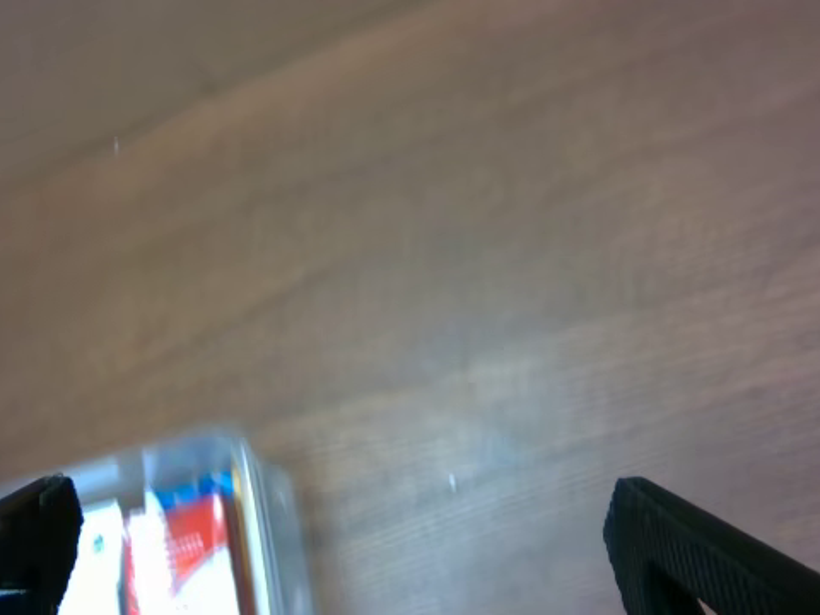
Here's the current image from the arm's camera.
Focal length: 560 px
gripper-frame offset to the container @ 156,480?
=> 13.3 centimetres to the left, 21.6 centimetres down and 24.4 centimetres forward.
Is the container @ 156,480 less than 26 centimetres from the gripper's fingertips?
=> No.
